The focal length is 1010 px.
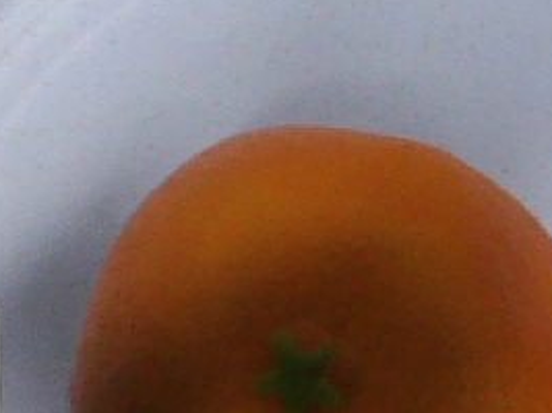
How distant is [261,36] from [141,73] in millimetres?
24

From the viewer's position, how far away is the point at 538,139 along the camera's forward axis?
0.186 m

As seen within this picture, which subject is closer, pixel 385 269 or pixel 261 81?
pixel 385 269

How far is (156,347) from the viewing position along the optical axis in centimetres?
12.5

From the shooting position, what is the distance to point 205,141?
0.193m

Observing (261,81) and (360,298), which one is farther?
(261,81)

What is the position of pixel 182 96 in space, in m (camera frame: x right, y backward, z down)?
(-0.018, -0.195, -0.021)

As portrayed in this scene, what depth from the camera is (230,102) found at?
0.638 ft

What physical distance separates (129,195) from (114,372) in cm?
6.8

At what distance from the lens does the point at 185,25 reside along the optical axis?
195mm

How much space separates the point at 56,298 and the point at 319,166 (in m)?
0.078

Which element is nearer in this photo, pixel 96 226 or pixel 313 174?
pixel 313 174

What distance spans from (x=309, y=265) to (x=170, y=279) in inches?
0.69

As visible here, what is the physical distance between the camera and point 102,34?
194mm

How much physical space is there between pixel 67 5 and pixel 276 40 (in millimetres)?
40

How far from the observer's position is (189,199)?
0.433 feet

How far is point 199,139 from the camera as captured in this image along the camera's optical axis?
7.60 inches

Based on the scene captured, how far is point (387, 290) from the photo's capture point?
12.0 cm

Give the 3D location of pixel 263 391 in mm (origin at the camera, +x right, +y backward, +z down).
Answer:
(-1, -119, 21)

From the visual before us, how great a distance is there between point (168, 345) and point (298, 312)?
16 mm

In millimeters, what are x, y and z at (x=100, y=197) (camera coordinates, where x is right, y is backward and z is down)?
(-33, -193, -2)
